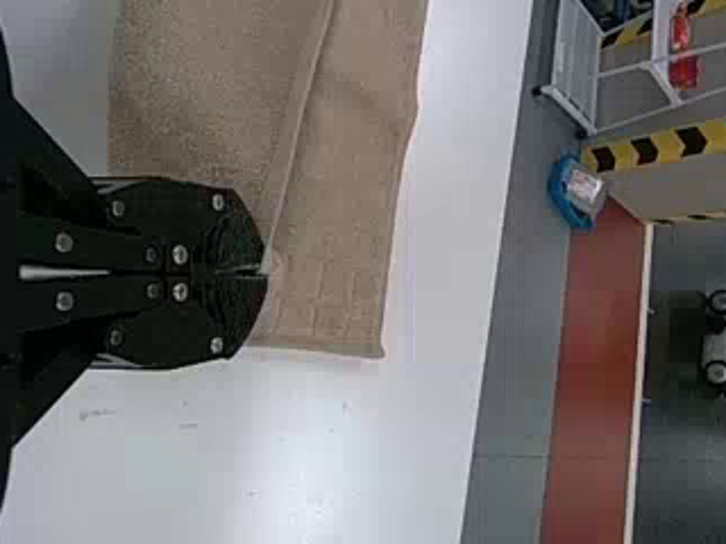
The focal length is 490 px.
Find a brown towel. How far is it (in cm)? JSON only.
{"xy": [266, 85], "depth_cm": 33.1}
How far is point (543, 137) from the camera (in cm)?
210.3
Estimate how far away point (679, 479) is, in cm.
310.4
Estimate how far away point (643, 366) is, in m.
2.782
